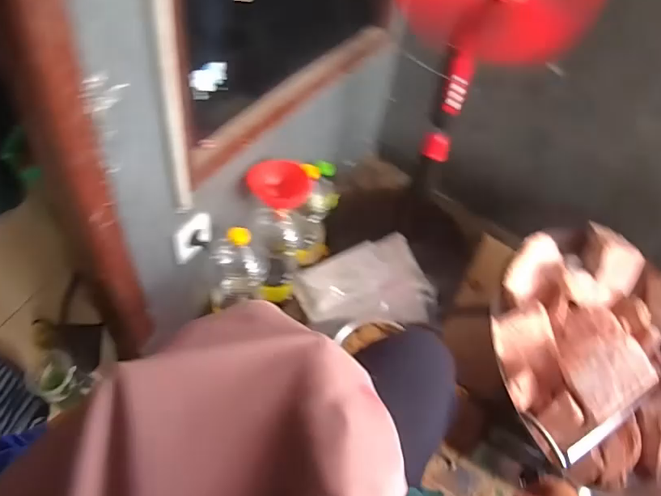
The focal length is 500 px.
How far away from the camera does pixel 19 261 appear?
40.39 inches

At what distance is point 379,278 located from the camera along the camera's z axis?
118.4cm

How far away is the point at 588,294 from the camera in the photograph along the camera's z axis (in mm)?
865

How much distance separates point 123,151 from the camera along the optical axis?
1.980 feet

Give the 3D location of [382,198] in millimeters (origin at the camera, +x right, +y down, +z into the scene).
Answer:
(126, -119, 1194)

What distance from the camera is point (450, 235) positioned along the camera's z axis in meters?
1.328

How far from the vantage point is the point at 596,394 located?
0.716 metres

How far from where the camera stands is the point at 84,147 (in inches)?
21.22

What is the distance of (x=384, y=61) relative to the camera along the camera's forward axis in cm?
118.8

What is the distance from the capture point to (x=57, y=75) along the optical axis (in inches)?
17.65
